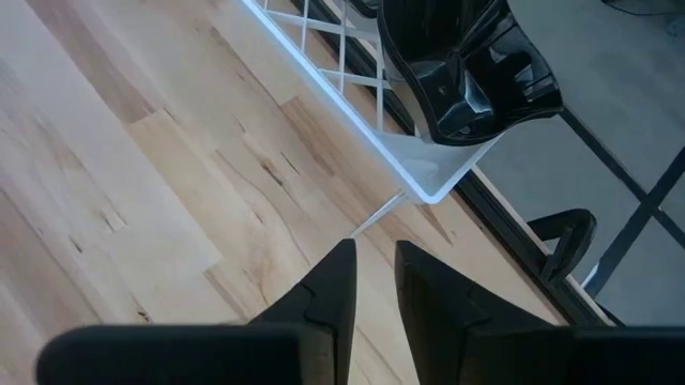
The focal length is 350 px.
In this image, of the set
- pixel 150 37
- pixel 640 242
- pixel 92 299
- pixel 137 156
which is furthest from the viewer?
pixel 640 242

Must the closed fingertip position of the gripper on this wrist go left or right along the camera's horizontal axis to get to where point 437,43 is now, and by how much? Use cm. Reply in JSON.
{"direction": "right", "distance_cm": 4.8}

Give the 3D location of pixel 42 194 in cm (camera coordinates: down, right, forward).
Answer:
(0.0, -23.5, 27.2)

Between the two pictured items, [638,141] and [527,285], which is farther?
[638,141]

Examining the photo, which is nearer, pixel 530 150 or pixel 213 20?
pixel 213 20

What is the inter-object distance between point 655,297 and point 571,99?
3.091 feet

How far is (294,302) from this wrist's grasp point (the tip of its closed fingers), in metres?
0.047

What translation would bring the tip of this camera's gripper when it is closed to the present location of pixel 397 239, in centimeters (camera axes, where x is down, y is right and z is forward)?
(2.5, 4.5, 22.1)

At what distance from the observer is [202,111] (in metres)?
0.323

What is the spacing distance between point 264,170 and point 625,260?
5.794 feet

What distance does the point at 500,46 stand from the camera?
204mm

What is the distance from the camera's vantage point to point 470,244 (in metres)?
0.346

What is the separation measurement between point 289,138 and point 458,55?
0.576ft

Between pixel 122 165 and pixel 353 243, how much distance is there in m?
0.269

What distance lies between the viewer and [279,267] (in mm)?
298

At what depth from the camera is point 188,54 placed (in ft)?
1.108

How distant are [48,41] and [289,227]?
0.900 ft

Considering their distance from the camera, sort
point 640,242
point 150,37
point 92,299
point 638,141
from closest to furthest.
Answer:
point 92,299
point 150,37
point 640,242
point 638,141

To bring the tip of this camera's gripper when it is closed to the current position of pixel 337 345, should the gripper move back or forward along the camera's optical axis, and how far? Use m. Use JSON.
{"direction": "back", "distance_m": 0.049}

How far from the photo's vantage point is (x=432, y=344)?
74mm

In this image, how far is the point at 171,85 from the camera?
1.065ft

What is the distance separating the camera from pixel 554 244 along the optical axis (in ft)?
1.213

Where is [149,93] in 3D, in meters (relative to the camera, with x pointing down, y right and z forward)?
(-0.092, -0.174, 0.317)

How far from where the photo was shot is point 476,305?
65mm

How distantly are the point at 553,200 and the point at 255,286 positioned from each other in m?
1.554

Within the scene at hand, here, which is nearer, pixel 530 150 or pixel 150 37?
pixel 150 37

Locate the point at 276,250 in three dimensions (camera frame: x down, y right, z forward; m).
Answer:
(0.050, -0.054, 0.301)
